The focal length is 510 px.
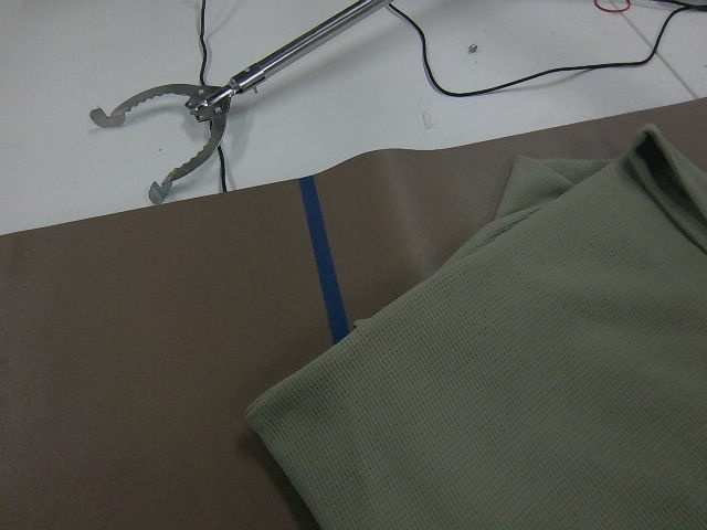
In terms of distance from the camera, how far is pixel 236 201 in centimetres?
34.0

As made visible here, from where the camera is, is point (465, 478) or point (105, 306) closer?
point (465, 478)

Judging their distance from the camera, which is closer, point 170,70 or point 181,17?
point 170,70

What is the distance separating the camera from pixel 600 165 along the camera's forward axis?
1.122 ft

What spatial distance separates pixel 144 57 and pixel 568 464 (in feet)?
1.976

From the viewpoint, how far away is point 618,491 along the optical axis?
234mm

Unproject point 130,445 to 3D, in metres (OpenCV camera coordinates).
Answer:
(-0.112, 0.089, 0.258)

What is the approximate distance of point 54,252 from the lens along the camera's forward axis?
325 millimetres

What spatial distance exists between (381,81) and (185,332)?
378 mm

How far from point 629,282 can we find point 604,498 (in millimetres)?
122

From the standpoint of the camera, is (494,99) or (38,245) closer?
(38,245)

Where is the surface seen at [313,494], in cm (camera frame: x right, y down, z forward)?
(-1.9, 10.6, 24.1)

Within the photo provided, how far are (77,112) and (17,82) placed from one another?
0.107 m

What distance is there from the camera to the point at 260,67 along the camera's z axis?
0.525m

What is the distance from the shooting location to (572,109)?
0.518m

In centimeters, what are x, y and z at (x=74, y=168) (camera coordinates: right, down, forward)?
(-27.7, -9.9, 50.8)

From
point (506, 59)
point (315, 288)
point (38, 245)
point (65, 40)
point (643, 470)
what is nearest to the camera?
point (643, 470)

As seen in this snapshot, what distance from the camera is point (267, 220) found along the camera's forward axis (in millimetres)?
330

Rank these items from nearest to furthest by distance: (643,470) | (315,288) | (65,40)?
(643,470), (315,288), (65,40)

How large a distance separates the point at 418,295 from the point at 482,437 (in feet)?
0.270

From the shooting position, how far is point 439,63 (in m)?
0.567

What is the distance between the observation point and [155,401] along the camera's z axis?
27.0 centimetres

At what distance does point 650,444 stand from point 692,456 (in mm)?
19
